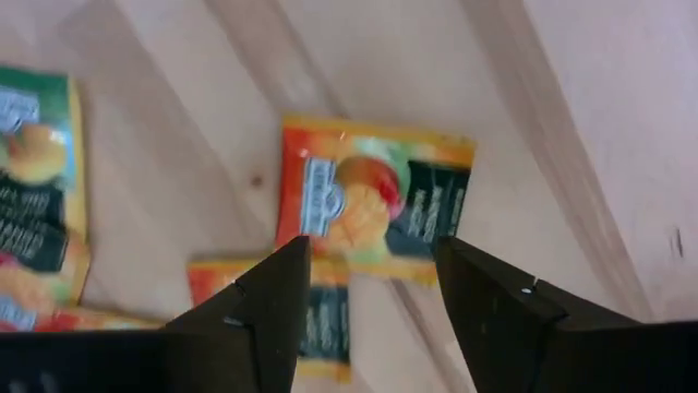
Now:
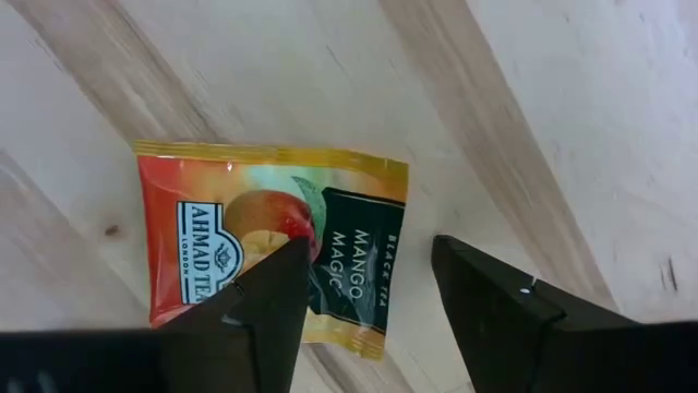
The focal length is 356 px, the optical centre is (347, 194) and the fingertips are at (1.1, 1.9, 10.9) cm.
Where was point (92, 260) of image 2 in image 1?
[237, 199]
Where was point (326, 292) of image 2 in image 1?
[407, 236]
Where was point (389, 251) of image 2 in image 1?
[458, 204]
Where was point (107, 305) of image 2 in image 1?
[243, 236]
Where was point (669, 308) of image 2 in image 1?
[676, 272]
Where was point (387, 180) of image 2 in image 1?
[459, 154]
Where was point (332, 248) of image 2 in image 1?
[415, 201]
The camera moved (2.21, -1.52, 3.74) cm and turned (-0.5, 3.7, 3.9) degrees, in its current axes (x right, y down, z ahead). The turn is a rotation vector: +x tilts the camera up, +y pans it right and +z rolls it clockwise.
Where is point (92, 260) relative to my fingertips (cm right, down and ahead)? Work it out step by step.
In image 1: (237, 199)
Lens distortion: small
With the camera's turn undone = (237, 199) rotated by (0.5, -3.7, -3.9) degrees = (212, 204)
Parallax in x = 212 - 92 = 120 px
Pixels from centre = 212 - 347 = -135 px
Depth = (focal length × move right - pixels from centre × move ahead) / parallax = (356 × 2.21 - (-135) × 3.74) / 120 = (786.76 - (-504.9)) / 120 = 1291.66 / 120 = 10.8 cm
Right of the camera ≈ -7.9 cm
Down from the camera ≈ 2.0 cm
From the fingertips = (right, down, depth) - fingertips = (-7.9, 2.0, 10.8) - (1.1, 1.9, 10.9) = (-9.0, 0.1, -0.1) cm
Is that point where the fingertips would close? no
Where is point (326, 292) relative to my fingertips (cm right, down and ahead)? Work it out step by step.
In image 1: (407, 236)
Lens distortion: small
With the camera's turn undone = (407, 236) rotated by (0.5, -3.7, -3.9) degrees = (386, 229)
Parallax in y = 229 - 292 = -63 px
Pixels from centre = 229 - 194 = 35 px
Depth = (focal length × move down - pixels from centre × move ahead) / parallax = (356 × (-1.52) - 35 × 3.74) / (-63) = (-541.12 - 130.9) / (-63) = -672.02 / (-63) = 10.7 cm
Right of the camera = (x - centre x) × depth / focal length = (326 - 347) × 10.7 / 356 = -0.6 cm
Down from the camera = (y - centre y) × depth / focal length = (292 - 194) × 10.7 / 356 = 2.9 cm
From the fingertips = (right, down, depth) - fingertips = (-0.6, 2.9, 10.7) - (1.1, 1.9, 10.9) = (-1.7, 1.0, -0.2) cm
Is that point where the fingertips would close? yes
